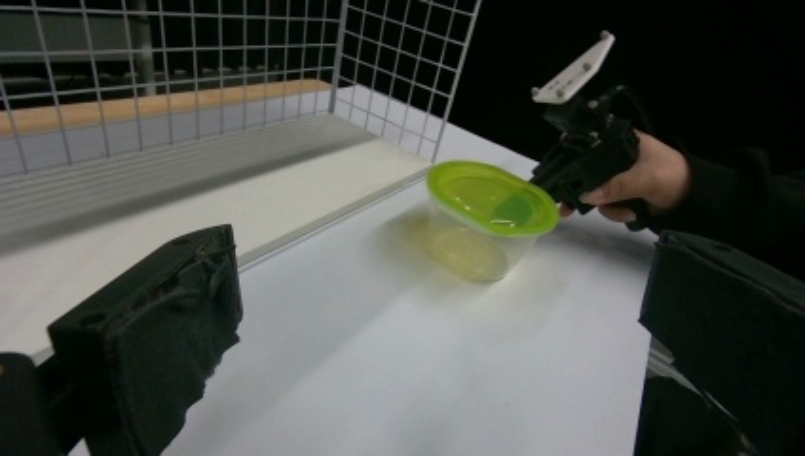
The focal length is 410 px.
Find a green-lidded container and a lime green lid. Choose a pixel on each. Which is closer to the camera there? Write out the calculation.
Green-lidded container: at (490, 225), depth ~ 29.2 cm
Lime green lid: at (481, 194), depth ~ 36.7 cm
Compare the depths: 29.2 < 36.7
Answer: green-lidded container
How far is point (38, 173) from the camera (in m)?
0.28
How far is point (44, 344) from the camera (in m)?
0.19
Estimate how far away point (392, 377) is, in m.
0.23
